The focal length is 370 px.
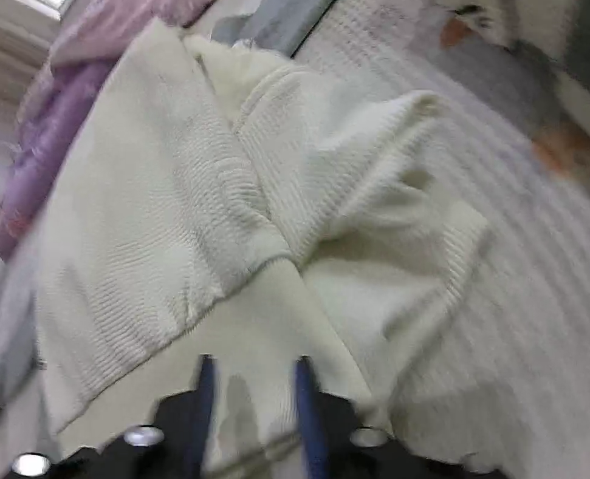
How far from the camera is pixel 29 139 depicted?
1.14 meters

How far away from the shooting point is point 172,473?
0.201 feet

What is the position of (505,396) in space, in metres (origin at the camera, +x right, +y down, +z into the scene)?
(0.078, 0.054, 0.112)

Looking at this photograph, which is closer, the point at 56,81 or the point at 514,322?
the point at 514,322

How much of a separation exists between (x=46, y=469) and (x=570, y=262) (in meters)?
0.17

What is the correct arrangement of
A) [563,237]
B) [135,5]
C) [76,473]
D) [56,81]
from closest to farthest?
[76,473] < [563,237] < [135,5] < [56,81]

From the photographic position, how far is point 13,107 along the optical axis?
2460 mm

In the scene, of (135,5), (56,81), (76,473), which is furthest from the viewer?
(56,81)

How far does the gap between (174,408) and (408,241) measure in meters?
0.10

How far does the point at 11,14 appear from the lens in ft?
6.58

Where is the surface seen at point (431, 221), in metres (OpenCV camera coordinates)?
(0.053, -0.008, 0.140)

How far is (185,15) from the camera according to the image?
586 mm

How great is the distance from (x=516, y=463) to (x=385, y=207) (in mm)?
109

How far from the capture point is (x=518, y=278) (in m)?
0.12

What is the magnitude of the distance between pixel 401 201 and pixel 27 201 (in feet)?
3.69

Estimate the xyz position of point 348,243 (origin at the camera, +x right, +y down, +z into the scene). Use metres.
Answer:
(0.021, 0.001, 0.145)

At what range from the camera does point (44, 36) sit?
2286 mm

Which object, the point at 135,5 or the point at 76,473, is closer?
the point at 76,473

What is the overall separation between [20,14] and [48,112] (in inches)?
87.46

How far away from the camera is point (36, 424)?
1.465 feet

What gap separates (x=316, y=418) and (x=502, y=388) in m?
0.08

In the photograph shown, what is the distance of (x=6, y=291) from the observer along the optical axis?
0.92 meters
